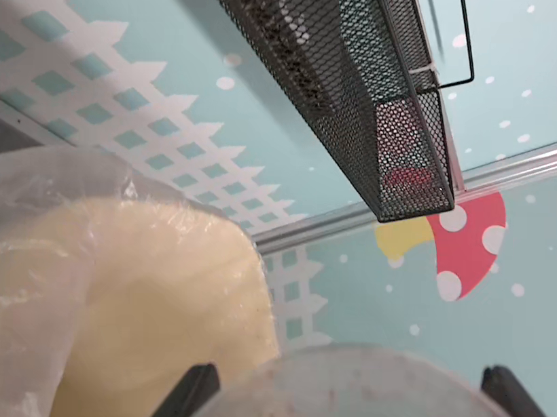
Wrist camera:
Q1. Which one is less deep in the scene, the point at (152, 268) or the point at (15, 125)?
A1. point at (152, 268)

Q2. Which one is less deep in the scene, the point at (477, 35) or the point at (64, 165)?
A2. point at (64, 165)

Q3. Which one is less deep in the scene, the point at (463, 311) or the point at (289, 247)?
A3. point at (463, 311)

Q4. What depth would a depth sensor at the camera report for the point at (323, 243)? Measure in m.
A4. 0.880

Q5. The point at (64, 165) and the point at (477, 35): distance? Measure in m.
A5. 0.484

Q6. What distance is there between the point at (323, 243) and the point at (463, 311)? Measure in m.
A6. 0.277

